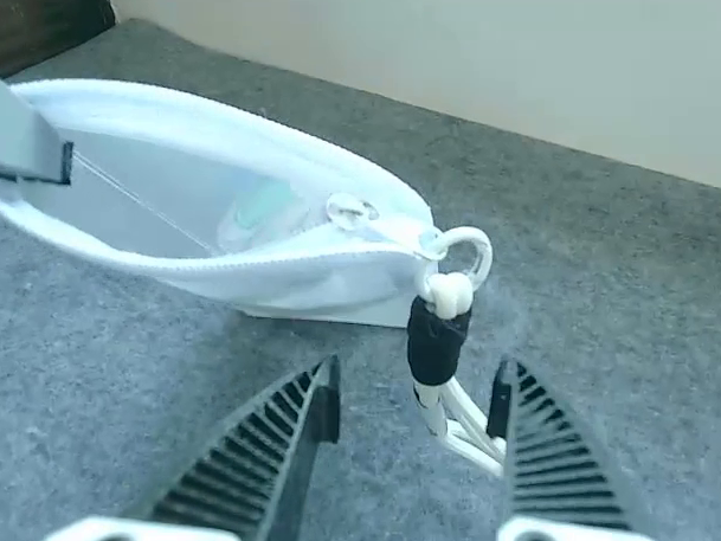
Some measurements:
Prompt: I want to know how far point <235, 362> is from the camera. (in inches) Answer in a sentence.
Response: The estimated depth of point <235, 362> from the camera is 12.7 in.

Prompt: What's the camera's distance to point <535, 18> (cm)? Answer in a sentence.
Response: In camera coordinates, point <535, 18> has a depth of 40.0 cm.

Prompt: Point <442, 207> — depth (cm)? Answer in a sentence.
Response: From the viewpoint of this photo, point <442, 207> is 41.0 cm away.

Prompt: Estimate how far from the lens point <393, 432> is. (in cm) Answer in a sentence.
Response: From the viewpoint of this photo, point <393, 432> is 28.2 cm away.

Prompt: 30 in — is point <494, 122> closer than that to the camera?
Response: Yes.

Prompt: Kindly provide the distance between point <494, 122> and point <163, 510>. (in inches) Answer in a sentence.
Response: The straight-line distance between point <494, 122> and point <163, 510> is 18.1 in.

